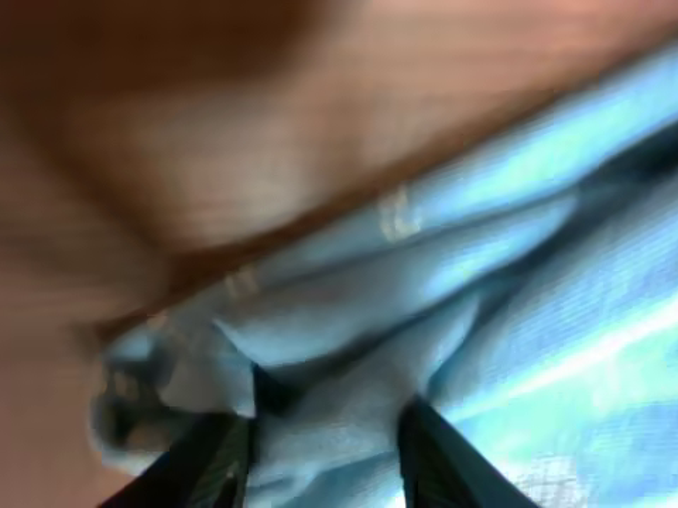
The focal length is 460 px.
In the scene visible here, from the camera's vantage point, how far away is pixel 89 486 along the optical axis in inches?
5.71

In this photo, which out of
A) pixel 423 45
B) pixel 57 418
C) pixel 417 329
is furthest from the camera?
pixel 57 418

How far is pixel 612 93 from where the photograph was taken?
74 millimetres

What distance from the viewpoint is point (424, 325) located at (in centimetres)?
8.9

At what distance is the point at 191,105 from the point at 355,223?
1.30 inches

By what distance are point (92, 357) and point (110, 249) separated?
0.034 m

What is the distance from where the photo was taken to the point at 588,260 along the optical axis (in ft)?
0.282

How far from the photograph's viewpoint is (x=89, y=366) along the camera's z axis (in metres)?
0.103

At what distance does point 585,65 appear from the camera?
2.86 inches

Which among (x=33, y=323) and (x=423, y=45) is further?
(x=33, y=323)

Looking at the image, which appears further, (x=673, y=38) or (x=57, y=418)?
(x=57, y=418)

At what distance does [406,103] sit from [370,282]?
31mm

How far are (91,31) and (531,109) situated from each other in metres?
0.066

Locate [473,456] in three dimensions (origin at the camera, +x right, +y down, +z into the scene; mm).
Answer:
(20, 30, 68)

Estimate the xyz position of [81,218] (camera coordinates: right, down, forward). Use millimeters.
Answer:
(-44, -6, 77)

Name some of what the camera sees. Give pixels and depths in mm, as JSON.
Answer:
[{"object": "blue shirt", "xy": [554, 282], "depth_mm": 88}]

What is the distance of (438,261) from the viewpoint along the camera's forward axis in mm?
83

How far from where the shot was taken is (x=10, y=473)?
0.432 feet
